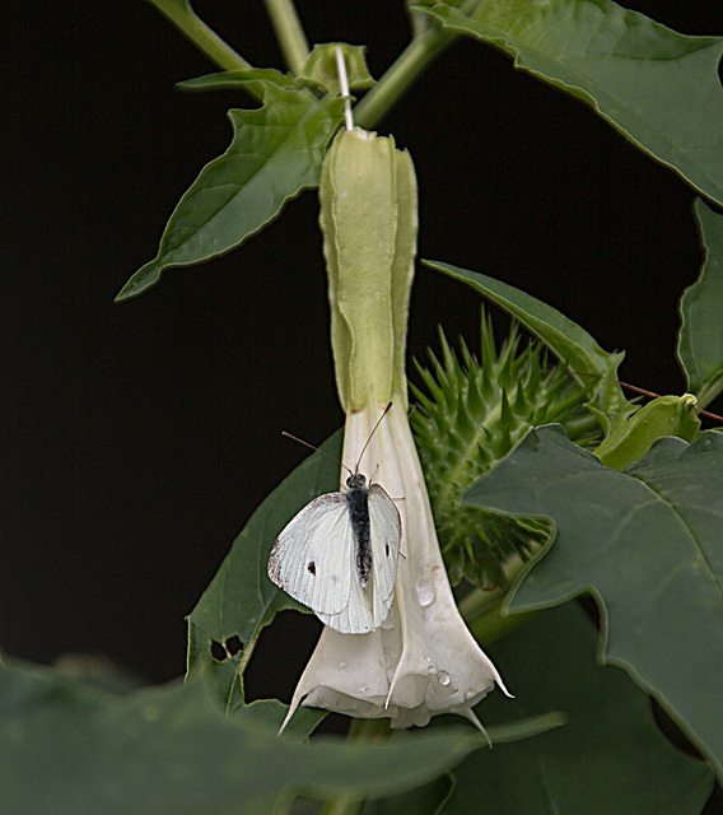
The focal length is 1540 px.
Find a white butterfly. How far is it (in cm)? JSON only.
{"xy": [343, 555], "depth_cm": 22.4}
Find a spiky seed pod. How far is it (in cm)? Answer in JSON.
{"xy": [483, 438], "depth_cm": 26.4}
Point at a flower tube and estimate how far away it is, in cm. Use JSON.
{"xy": [365, 383], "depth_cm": 24.4}
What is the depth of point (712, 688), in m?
0.187
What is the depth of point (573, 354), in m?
0.257
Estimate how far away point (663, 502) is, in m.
0.216
